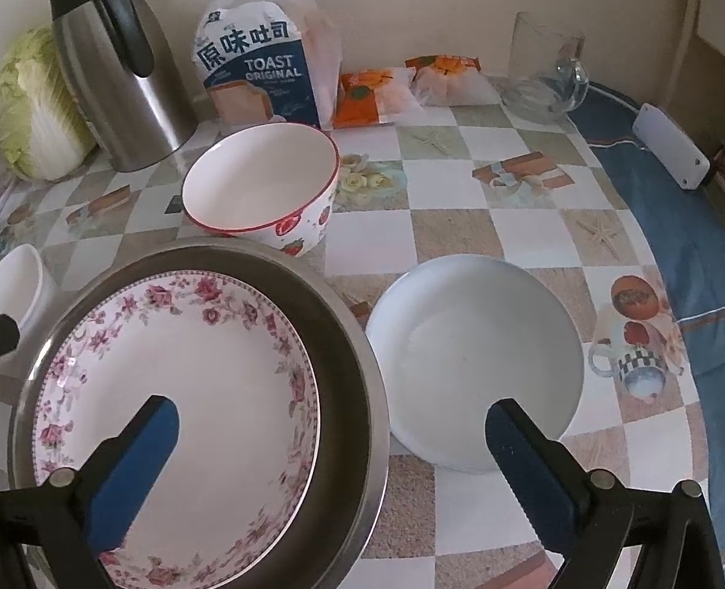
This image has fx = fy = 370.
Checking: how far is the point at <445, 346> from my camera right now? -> Approx. 205 mm.
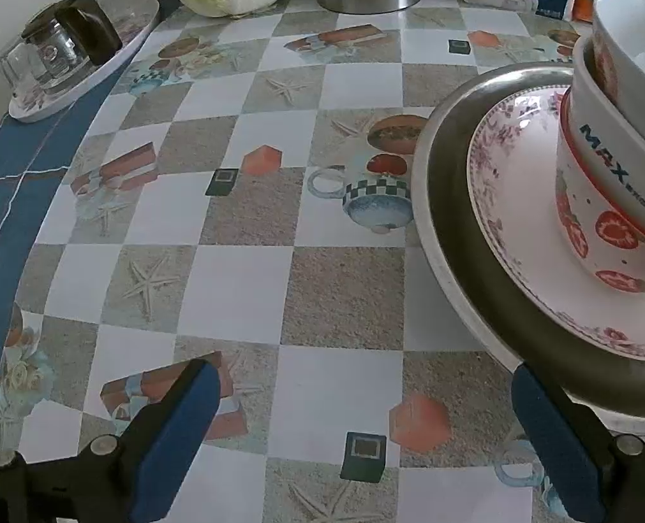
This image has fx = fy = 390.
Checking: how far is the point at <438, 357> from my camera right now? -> Approx. 192 mm.
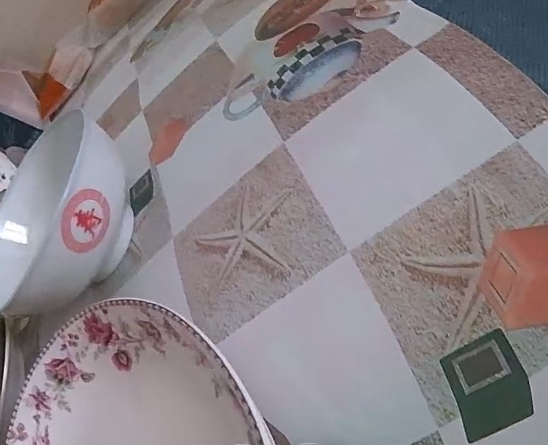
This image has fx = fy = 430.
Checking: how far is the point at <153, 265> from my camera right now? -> Approx. 195 mm.
